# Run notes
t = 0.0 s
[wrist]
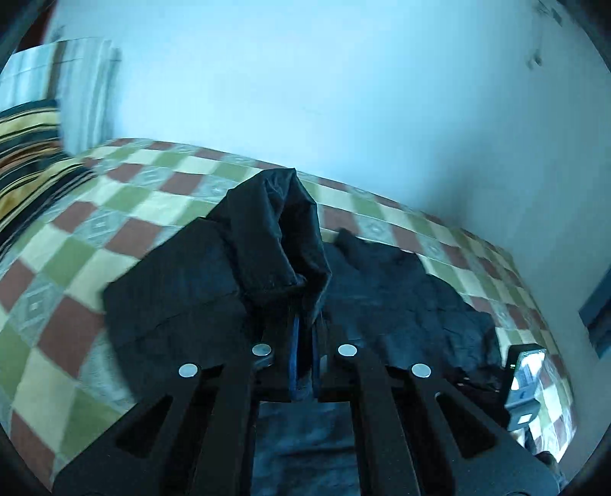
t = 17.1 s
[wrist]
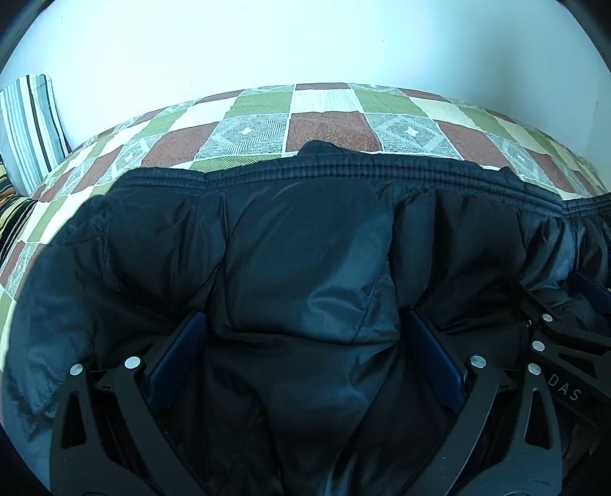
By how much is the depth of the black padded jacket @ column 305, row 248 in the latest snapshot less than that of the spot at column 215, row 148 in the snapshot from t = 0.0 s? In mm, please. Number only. 634
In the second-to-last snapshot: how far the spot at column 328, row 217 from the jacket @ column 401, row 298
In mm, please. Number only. 262
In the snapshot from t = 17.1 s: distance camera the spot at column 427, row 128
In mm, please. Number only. 236
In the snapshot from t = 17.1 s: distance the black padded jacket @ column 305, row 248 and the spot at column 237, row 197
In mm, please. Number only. 49
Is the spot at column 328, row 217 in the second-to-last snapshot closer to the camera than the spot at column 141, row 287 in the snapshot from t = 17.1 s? nope
